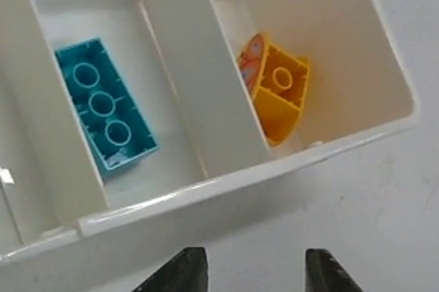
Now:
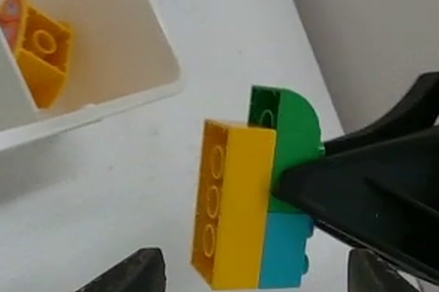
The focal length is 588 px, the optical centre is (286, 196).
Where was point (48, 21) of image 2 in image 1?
[287, 58]
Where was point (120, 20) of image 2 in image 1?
[355, 53]
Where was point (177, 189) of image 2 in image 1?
[409, 221]
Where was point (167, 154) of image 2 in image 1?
[400, 185]
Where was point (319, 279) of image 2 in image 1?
out of view
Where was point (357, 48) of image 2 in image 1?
out of view
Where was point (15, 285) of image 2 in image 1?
out of view
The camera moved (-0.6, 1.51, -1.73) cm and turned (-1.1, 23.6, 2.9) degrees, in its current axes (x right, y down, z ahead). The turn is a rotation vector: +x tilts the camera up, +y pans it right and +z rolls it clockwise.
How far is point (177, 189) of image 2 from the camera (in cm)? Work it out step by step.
Match in image 1: (409, 221)
Lens distortion: small
Corrected for the turn = (409, 221) rotated by (1.1, -23.6, -2.9) degrees = (164, 209)
Parallax in y = 209 - 189 = 20 px
Pixels from centre = 209 - 196 = 13 px
Depth = (focal length * move down - pixels from centre * move ahead) / parallax = (588 * 1.51 - 13 * (-1.73)) / 20 = (887.88 - (-22.49)) / 20 = 910.37 / 20 = 45.5 cm
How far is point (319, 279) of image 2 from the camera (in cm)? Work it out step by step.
Match in image 1: out of view, so can't triangulate
Depth by eye ~ 59.1 cm
